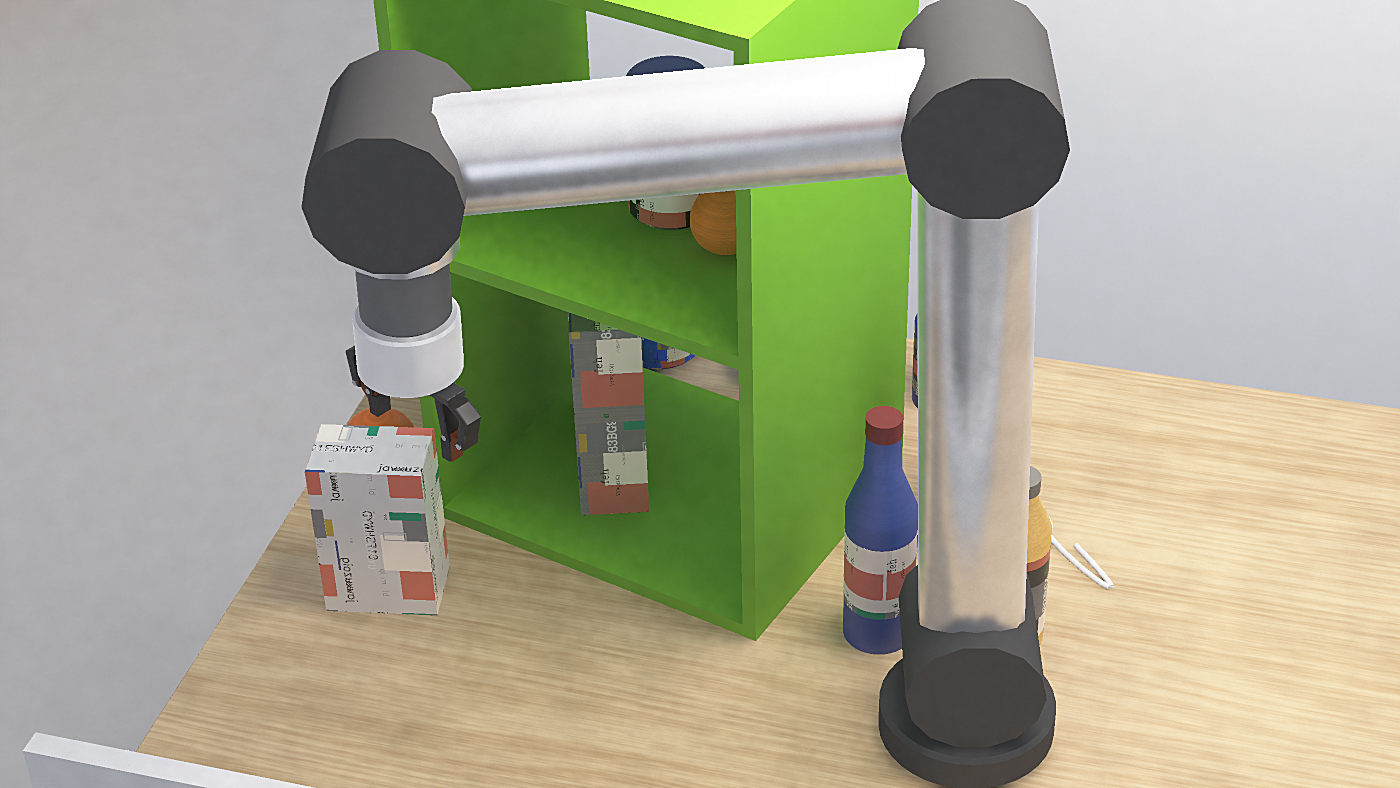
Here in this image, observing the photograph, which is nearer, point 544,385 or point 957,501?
point 957,501

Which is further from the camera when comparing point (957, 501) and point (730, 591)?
point (730, 591)

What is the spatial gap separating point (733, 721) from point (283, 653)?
39.4 cm

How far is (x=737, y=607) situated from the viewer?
6.790ft

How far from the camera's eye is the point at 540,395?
227.9 centimetres

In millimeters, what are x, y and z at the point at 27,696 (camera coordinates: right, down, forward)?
(-886, 398, 3170)

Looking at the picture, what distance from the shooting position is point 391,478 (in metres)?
2.00

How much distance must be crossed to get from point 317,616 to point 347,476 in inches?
6.27

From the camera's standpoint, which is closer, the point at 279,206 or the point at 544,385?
the point at 544,385

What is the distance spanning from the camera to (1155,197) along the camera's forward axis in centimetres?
262.7

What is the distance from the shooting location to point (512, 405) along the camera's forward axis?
7.343 feet

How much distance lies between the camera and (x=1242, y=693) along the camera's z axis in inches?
78.38

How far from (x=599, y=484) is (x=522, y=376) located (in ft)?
0.49

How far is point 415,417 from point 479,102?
2.447 feet

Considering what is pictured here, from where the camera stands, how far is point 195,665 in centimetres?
204.6

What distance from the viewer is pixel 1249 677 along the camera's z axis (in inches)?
78.96

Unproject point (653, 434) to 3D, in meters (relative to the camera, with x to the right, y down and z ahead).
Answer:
(-0.044, 0.038, 2.264)
